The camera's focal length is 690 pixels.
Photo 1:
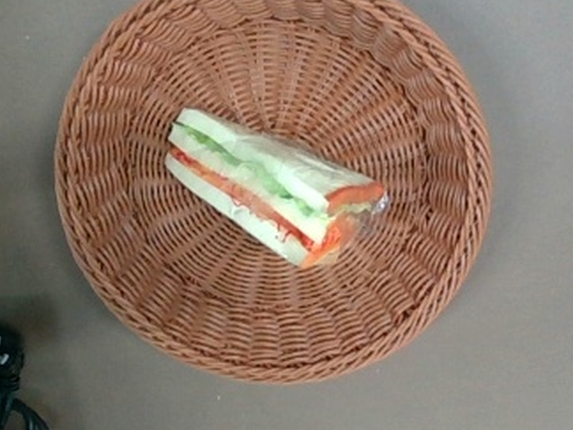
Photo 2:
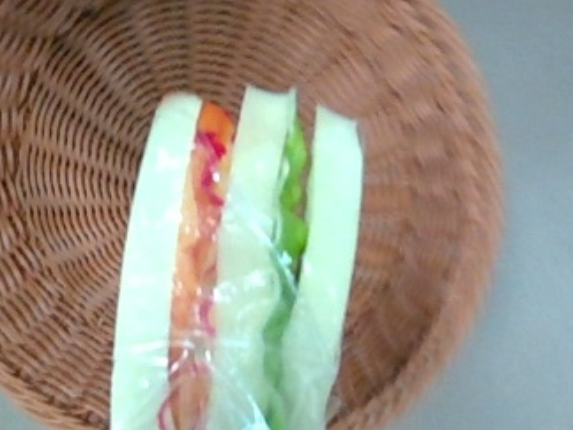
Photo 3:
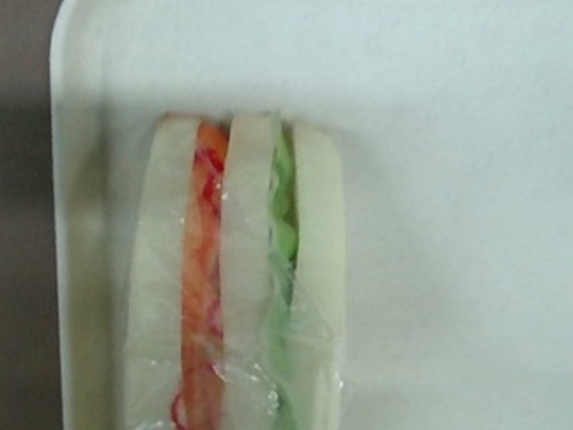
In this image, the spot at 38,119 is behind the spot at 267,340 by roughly 5.6 cm.
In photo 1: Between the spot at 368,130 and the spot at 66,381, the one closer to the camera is the spot at 368,130.
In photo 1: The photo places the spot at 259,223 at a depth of 42.5 cm.
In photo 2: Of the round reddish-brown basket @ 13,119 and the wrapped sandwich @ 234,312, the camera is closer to the wrapped sandwich.
